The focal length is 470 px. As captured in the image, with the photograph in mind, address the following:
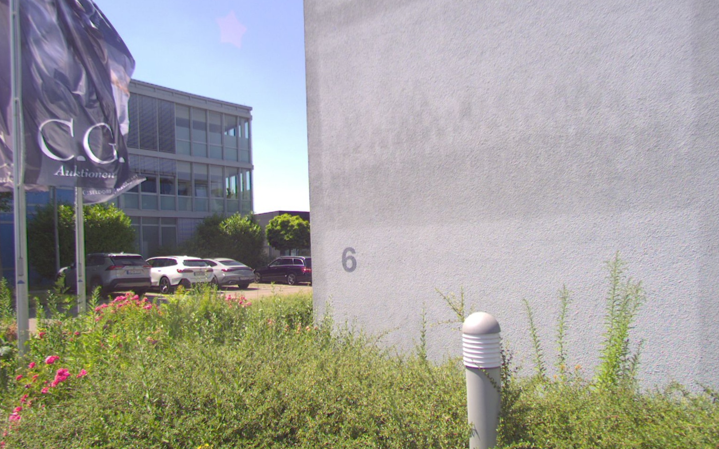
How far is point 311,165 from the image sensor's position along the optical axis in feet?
26.6

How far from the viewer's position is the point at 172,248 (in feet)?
85.3

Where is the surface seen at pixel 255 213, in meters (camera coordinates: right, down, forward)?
(-6.68, -0.67, 29.80)

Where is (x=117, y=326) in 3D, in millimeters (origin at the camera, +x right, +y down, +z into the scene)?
(-4317, 1770, 8126)

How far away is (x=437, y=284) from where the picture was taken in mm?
6747

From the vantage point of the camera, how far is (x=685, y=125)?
5.22 meters

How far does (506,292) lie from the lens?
623 centimetres

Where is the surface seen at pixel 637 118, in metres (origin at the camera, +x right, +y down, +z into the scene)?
(3.09, -1.15, 5.47)

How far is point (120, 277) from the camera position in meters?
16.5

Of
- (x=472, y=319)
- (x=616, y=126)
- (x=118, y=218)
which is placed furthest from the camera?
(x=118, y=218)

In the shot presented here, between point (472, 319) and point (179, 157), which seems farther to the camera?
point (179, 157)

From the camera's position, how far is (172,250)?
26841 millimetres

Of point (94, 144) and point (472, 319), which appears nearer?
point (94, 144)

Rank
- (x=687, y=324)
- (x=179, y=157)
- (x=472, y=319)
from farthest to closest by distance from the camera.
1. (x=179, y=157)
2. (x=472, y=319)
3. (x=687, y=324)

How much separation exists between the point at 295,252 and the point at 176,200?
1004cm

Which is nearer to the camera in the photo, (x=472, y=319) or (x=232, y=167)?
(x=472, y=319)

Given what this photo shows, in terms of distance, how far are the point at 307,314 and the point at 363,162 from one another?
15.7 feet

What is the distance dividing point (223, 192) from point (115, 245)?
1080 centimetres

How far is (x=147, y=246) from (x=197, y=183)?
29.4 feet

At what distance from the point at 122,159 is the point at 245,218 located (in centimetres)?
2815

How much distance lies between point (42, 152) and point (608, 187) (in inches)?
260

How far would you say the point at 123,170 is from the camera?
5.73m

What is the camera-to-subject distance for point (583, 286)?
572 cm
